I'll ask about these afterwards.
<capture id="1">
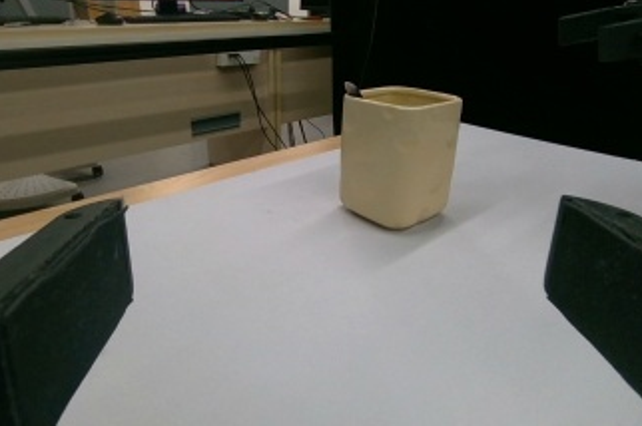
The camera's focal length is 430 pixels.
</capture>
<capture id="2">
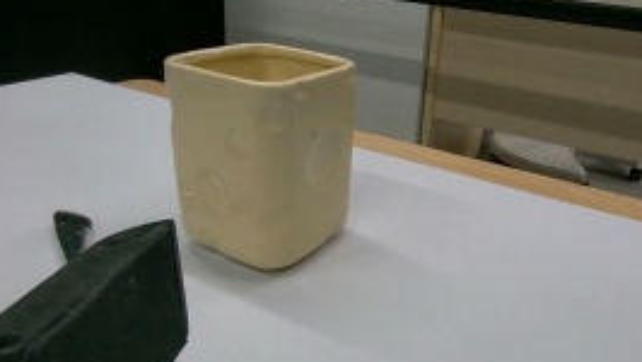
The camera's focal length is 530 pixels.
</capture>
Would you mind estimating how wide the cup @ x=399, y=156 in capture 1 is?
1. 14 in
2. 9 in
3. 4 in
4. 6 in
3
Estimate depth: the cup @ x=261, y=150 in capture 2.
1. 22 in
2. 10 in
2
